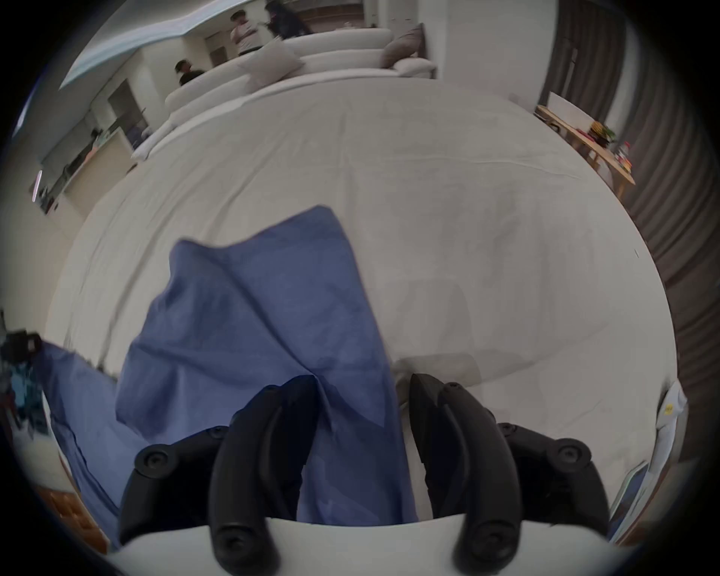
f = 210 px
checking depth order, point (527, 316) or point (345, 201) nearer the camera?
=> point (527, 316)
checking depth order, point (470, 181) or point (449, 252) nearer the camera?
=> point (449, 252)
checking depth order, point (276, 184) or point (377, 219) nearer the camera?
=> point (377, 219)
From the camera's point of view, is point (483, 171) more than 0.07 meters away?
=> yes
Tell me how far it is between point (449, 252) and point (276, 184). Use m. Number only.
=> 0.158
Find the distance between point (345, 201) and point (483, 171). Use m. Number only.
=> 0.137
